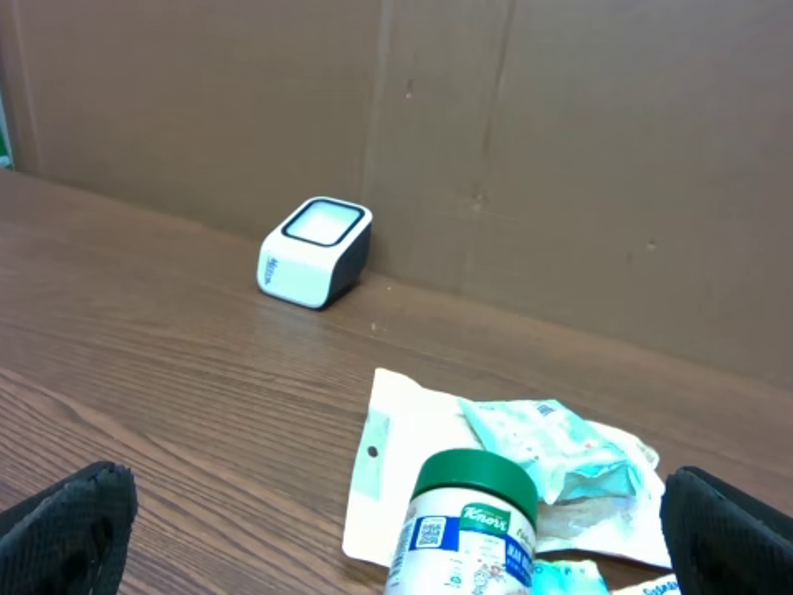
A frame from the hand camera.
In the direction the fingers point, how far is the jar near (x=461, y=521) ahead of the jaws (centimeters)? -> approx. 10.7 cm
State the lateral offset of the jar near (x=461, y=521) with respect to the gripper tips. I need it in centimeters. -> 2.4 cm to the right
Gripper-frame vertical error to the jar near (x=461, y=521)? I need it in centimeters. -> 12.3 cm down
